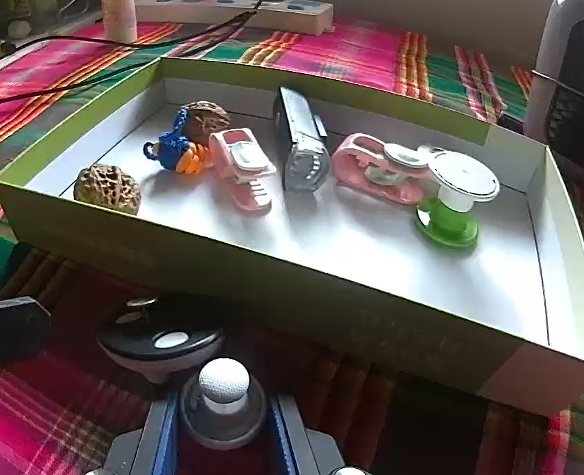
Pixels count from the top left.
Of pixel (431, 310) and pixel (563, 225), the one farther from the camera is pixel (563, 225).
The distance between the lens and pixel (113, 290) is 15.1 cm.
In this photo, of pixel (347, 109) and pixel (56, 432), the more distant one is pixel (347, 109).
The distance from the camera to pixel (54, 106) comes out to 27.0 cm.
Pixel (134, 158) appears at a camera distance of 21.4 cm.
The straight-line distance between pixel (431, 310) and pixel (563, 225) is 10.9 cm.
